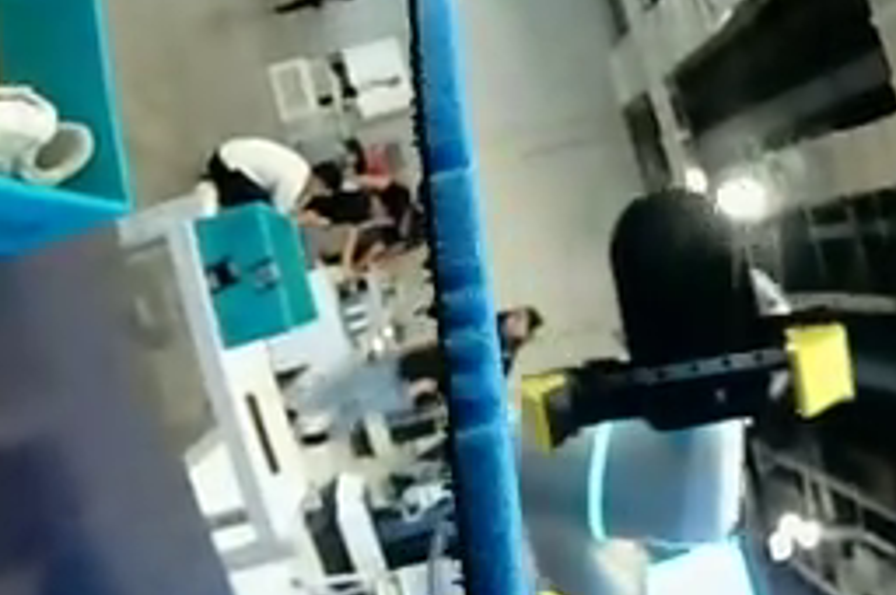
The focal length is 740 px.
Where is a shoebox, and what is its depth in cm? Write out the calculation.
Location: (253, 246)
Endpoints: (242, 206), (274, 335)
Size in pixels = √((274 - 242)² + (335 - 206)²) = 133 px
Actual size ≈ 28.2 cm
Depth = focal length · actual size / size in pixels = 740 · 28.2 / 133 = 156.9 cm
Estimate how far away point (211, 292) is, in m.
1.46
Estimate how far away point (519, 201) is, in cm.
802.1
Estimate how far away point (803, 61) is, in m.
7.02
